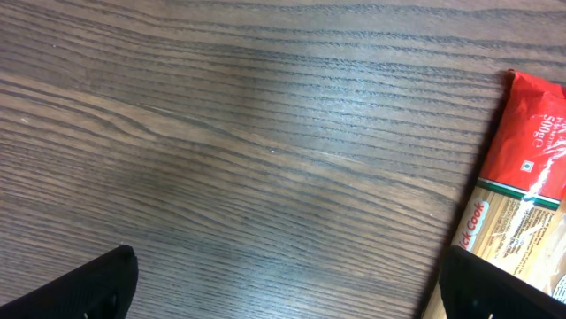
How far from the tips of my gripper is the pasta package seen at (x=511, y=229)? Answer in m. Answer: 0.152
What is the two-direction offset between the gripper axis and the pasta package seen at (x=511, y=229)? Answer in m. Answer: right: 0.134; down: 0.037
